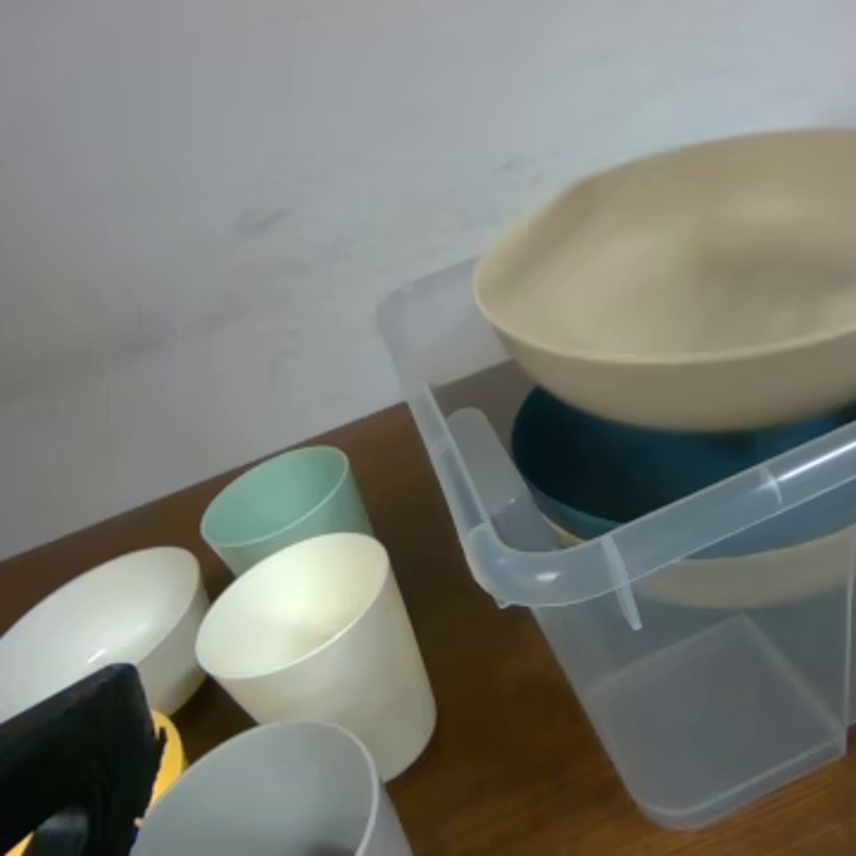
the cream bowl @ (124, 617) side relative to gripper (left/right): left
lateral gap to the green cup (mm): left by 115
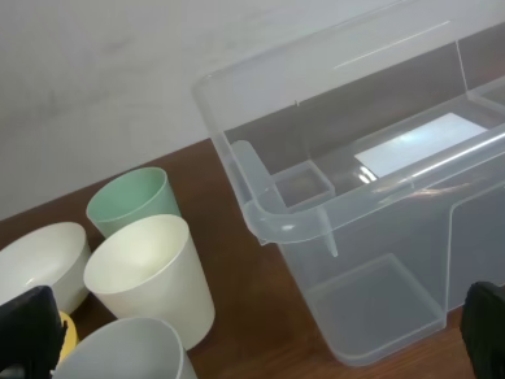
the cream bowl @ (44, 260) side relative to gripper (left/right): left
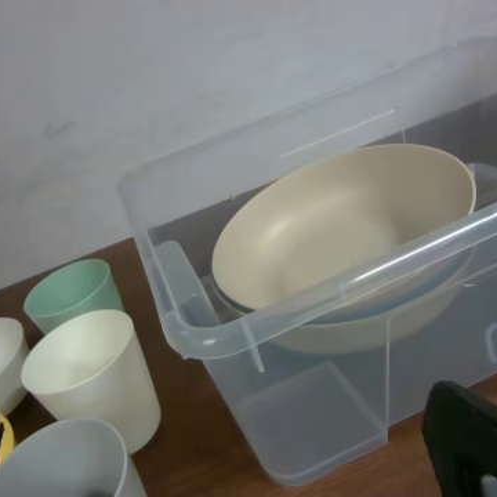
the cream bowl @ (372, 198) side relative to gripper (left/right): right
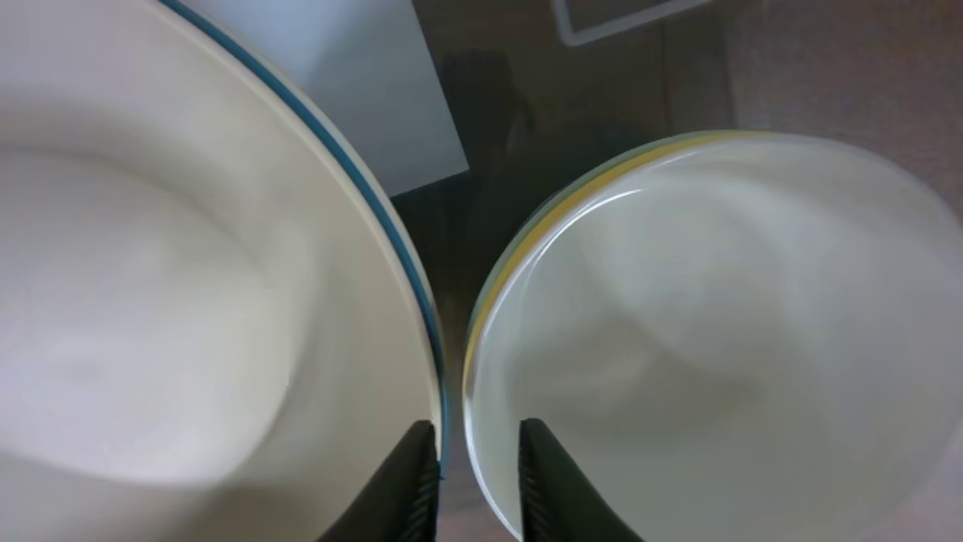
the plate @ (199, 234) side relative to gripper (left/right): left
